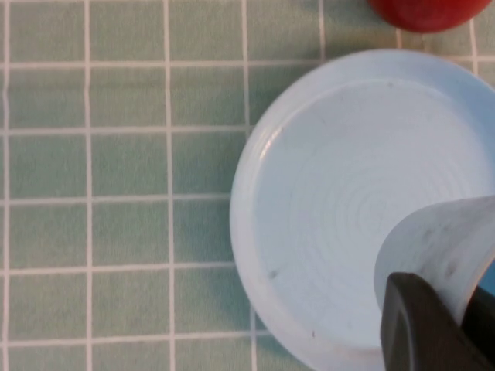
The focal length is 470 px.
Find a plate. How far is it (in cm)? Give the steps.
Location: (340, 208)
Opposite edges: (267, 328), (439, 58)
Span in the image = sqrt((439 - 267)**2 + (328 - 58)**2) = 320 px
Physical span ~ 20.4 cm
Distance from the camera = focal length * physical span / span in the image = 470 * 20.4 / 320 = 30.0 cm
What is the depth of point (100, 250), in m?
0.30
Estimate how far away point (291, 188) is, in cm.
30.7
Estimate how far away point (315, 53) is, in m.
0.32
